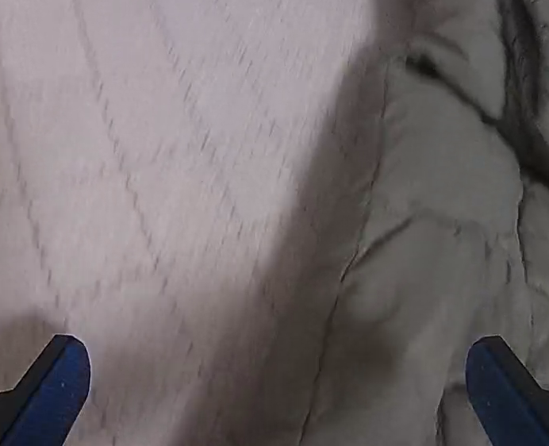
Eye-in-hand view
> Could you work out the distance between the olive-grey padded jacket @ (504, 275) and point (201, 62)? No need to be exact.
roughly 16 cm
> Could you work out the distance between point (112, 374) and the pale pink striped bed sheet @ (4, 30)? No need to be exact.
roughly 13 cm
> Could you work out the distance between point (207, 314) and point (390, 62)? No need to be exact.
roughly 15 cm
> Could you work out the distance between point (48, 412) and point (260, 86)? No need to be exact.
roughly 16 cm
